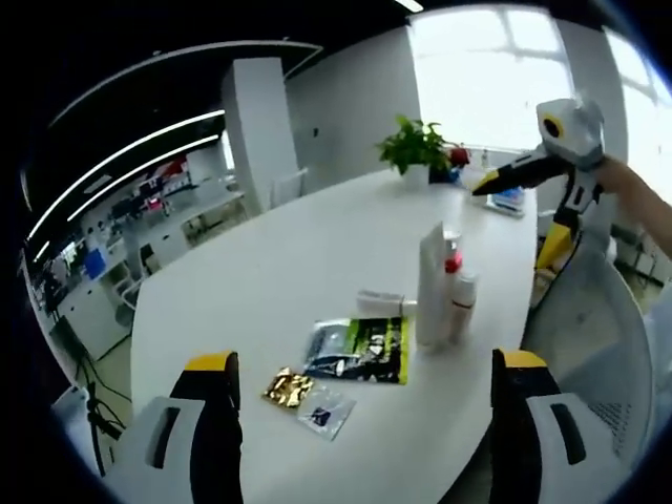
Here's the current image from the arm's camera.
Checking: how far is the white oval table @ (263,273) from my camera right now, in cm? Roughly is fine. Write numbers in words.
Fifty-five centimetres
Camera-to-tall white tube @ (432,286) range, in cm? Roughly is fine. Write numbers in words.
Twenty-one centimetres
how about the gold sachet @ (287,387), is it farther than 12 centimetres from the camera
Yes
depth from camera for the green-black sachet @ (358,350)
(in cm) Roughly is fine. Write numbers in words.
Thirty-one centimetres
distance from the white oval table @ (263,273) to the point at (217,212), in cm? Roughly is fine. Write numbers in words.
Four hundred twenty-five centimetres
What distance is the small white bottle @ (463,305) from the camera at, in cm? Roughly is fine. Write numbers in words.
Twenty-five centimetres
